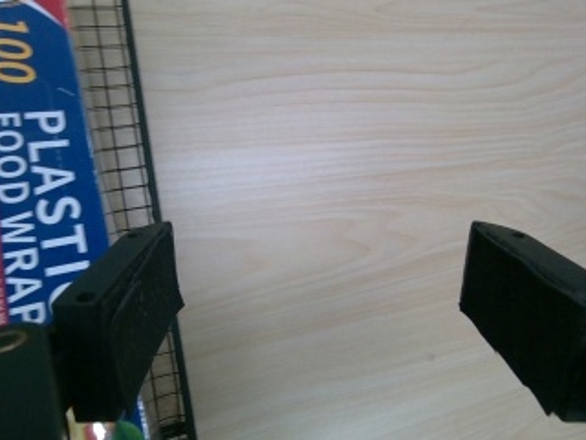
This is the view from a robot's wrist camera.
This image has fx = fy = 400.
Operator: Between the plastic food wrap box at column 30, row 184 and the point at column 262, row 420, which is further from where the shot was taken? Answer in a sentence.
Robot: The farther one is the point at column 262, row 420.
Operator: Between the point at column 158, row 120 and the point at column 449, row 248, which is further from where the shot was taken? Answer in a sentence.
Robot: The farther one is the point at column 449, row 248.
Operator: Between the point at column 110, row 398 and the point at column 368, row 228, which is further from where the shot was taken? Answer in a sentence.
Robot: The farther one is the point at column 368, row 228.
